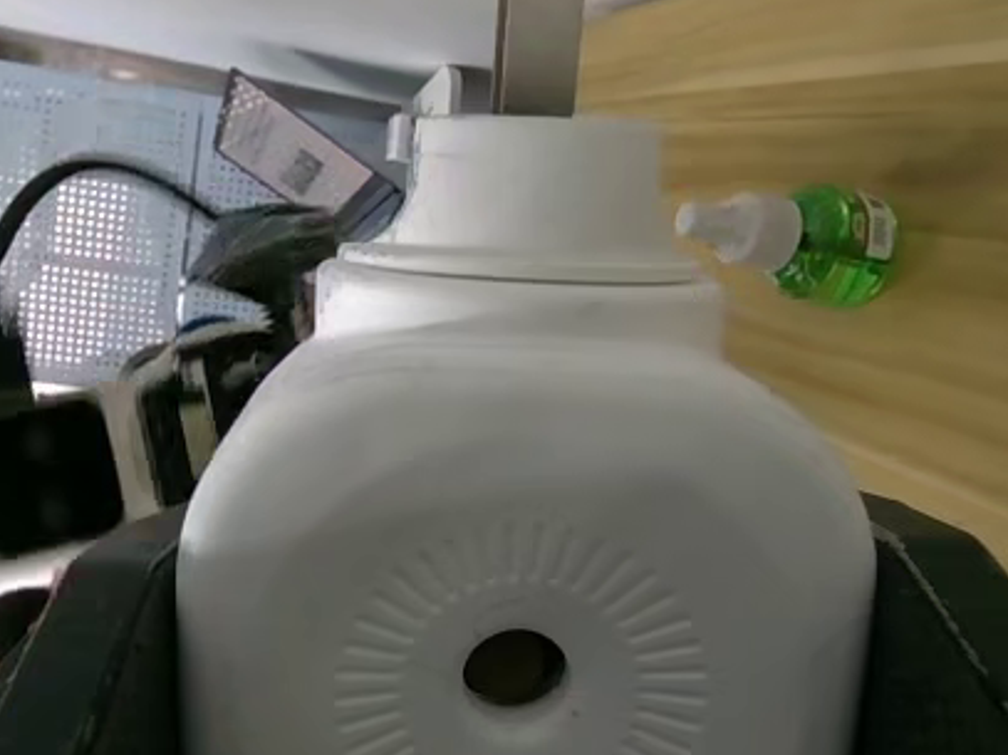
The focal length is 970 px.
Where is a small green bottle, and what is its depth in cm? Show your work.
Pixel: (823, 241)
Endpoints: (777, 281), (795, 192)
Size in pixels = sqrt((795 - 777)^2 + (281 - 192)^2) = 91 px
Actual size: about 3.3 cm
Depth = focal length * actual size / size in pixels = 970 * 3.3 / 91 = 35.2 cm
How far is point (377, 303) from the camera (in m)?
0.078
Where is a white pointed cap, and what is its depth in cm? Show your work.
Pixel: (751, 228)
Endpoints: (739, 194), (739, 261)
Size in pixels = 261 - 194 = 67 px
Actual size: about 2.4 cm
Depth = focal length * actual size / size in pixels = 970 * 2.4 / 67 = 34.7 cm
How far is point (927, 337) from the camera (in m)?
0.321
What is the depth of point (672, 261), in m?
0.078
